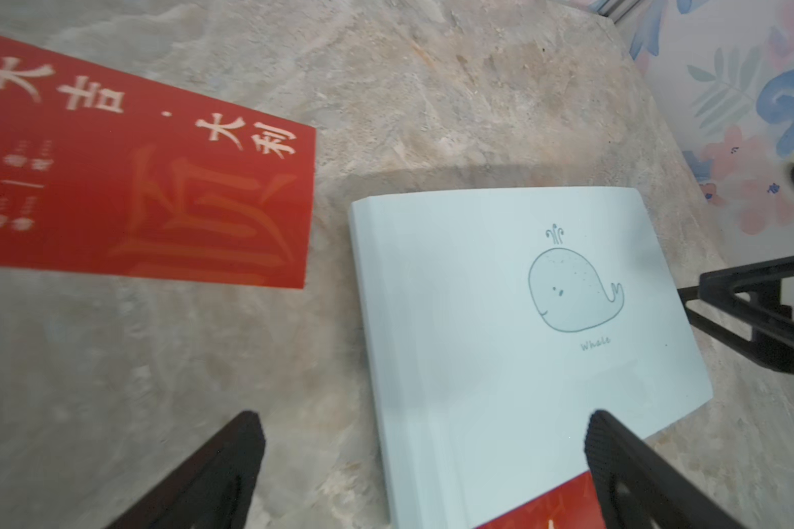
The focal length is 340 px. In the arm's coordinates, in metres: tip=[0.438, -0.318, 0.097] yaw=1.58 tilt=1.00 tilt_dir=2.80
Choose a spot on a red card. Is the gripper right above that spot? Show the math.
Red card: at (109, 173)
Going straight down, the gripper lands at: (345, 416)
Offset right in the picture ≈ -0.112 m
Offset up in the picture ≈ 0.087 m
Picture right, in the arm's axes = (cos(yaw), sin(yaw)) = (cos(1.58), sin(1.58)) = (-0.009, 1.000)
Picture up, in the arm's axes = (-sin(yaw), cos(yaw)) = (-1.000, -0.009)
Move = offset right · picture right + offset up · picture up = -0.112 · (-0.009, 1.000) + 0.087 · (-1.000, -0.009) = (-0.086, -0.113) m
Goal = tip + move = (0.438, -0.318) + (-0.086, -0.113) = (0.352, -0.431) m
Length of the move = √((-0.086)² + (-0.113)²) = 0.142 m
Lined up (within 0.02 m)? 0.142 ≥ 0.02, so no
